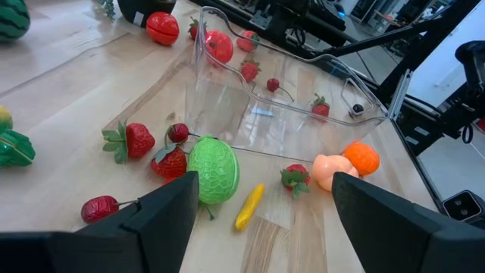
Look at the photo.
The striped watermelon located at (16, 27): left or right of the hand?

left

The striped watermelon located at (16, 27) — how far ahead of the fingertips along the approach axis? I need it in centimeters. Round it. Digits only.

18

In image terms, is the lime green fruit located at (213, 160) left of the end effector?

yes

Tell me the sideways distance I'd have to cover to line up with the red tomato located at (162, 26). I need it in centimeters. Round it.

13 to the left

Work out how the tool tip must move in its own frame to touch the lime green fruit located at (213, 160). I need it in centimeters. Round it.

4 to the left, 3 down and 9 forward

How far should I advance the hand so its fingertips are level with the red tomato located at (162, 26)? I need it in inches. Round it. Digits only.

11

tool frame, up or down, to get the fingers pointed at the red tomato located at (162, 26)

up

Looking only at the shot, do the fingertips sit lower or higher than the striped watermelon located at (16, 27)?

lower

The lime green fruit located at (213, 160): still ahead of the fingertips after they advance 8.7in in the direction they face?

no

